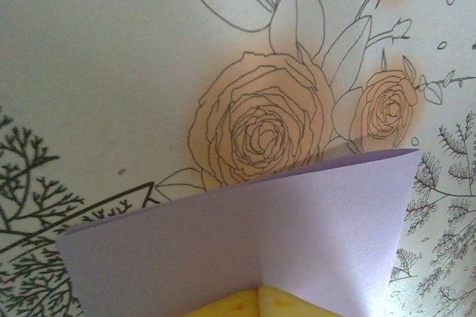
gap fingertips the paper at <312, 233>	3 cm.
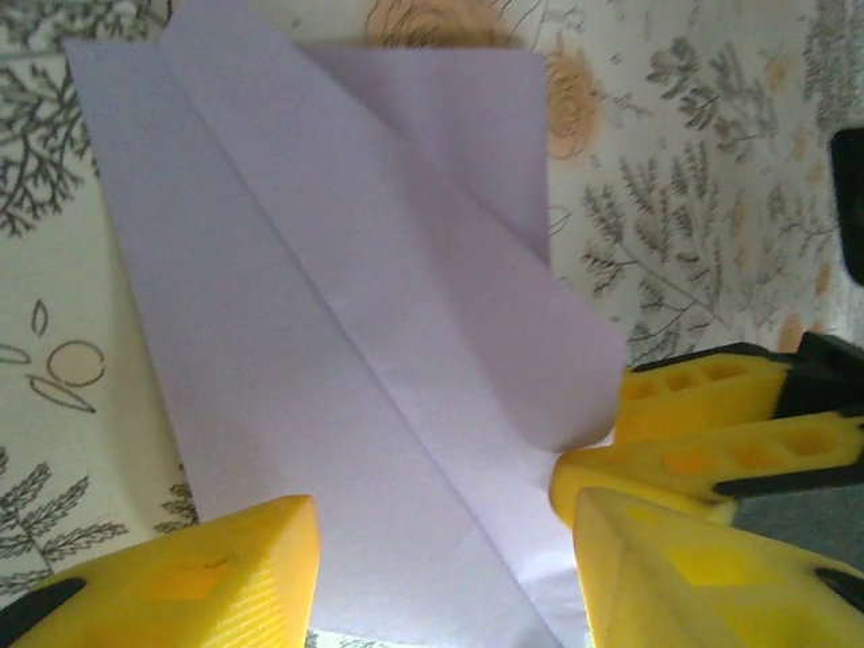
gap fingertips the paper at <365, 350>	4 cm.
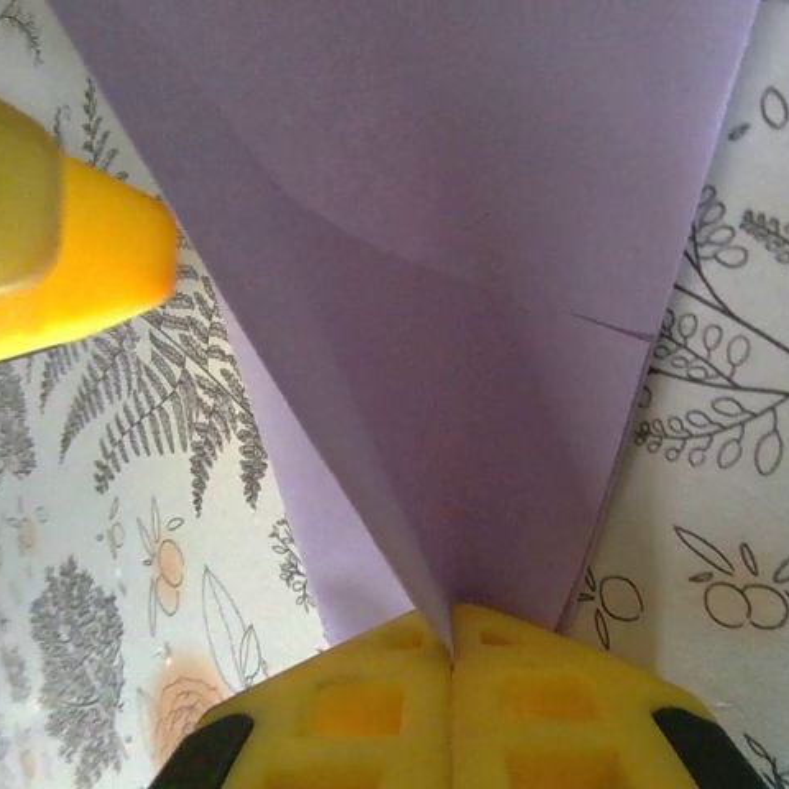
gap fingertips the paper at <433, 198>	6 cm.
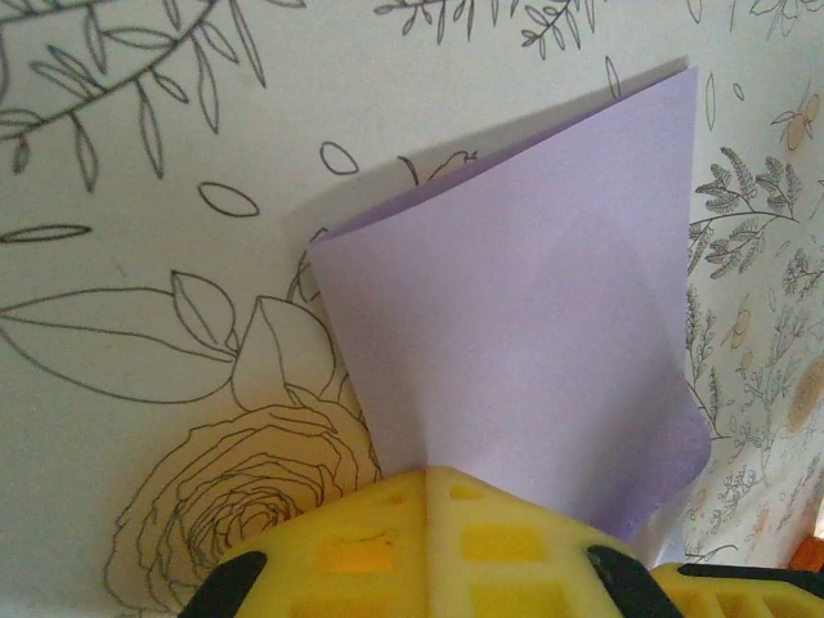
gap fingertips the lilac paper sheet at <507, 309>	4 cm.
